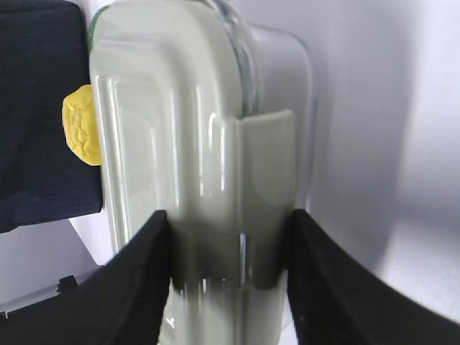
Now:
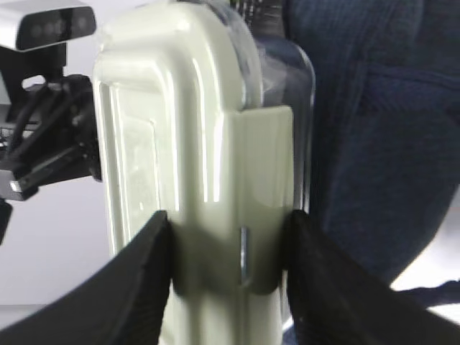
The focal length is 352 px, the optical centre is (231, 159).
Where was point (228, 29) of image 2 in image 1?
moved
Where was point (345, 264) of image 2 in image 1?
on the gripper
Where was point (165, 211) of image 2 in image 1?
moved
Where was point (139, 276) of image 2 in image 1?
on the gripper
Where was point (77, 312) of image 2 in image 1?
on the gripper
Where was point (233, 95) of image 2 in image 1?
moved
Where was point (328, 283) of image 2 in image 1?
on the gripper
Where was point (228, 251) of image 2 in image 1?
moved
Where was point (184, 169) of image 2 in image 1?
moved
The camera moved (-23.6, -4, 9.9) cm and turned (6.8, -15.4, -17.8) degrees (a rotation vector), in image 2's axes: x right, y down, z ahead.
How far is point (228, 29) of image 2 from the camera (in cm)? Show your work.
Same point in image 1: it moved, so can't triangulate
Depth ≈ 9.5 cm
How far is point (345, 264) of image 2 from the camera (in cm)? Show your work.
Same point in image 1: it moves with the camera, so can't triangulate
Depth ≈ 8.4 cm
